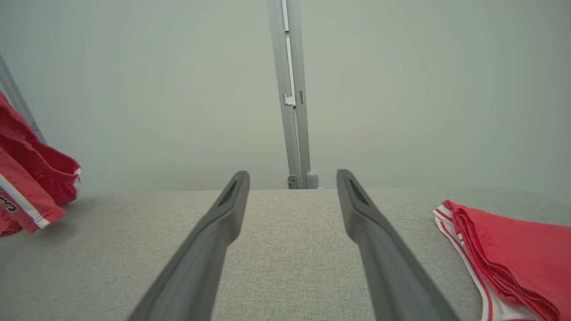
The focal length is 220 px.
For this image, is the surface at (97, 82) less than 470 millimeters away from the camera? No
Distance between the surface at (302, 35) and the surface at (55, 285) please Around 590 millimeters.
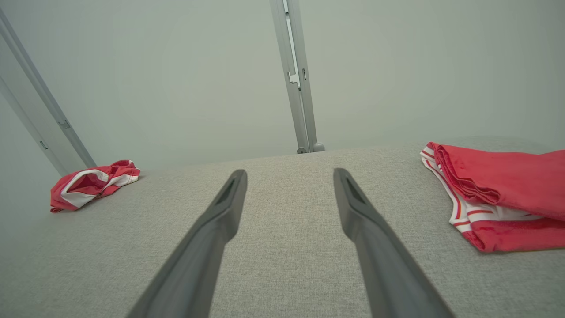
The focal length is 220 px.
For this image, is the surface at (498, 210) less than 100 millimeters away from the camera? No
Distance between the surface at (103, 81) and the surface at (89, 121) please Around 205 millimeters.
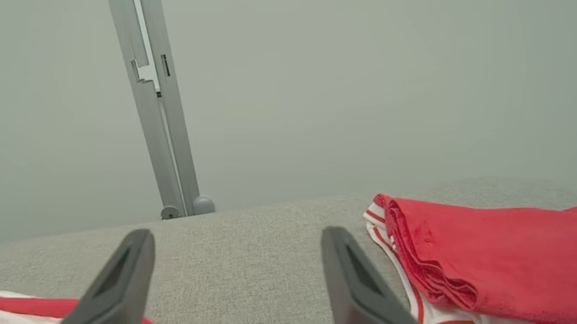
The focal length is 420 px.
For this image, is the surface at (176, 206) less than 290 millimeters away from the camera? No
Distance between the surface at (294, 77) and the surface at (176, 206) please Around 283 millimeters.
